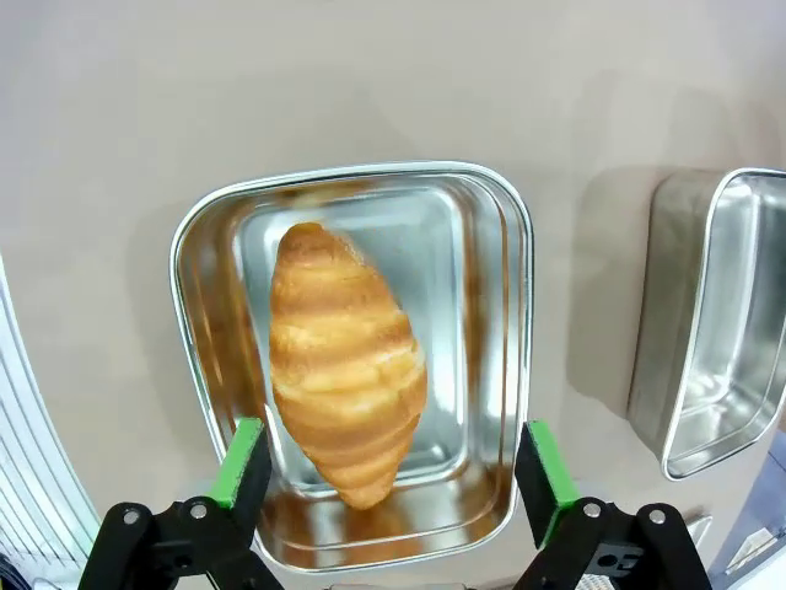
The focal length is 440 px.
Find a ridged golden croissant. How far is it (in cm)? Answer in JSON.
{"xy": [346, 382], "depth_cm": 17.3}
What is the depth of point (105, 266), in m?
0.185
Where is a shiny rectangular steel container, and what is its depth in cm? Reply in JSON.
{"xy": [432, 240], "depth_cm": 20.1}
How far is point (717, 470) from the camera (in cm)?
31.2
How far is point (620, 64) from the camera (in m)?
0.188
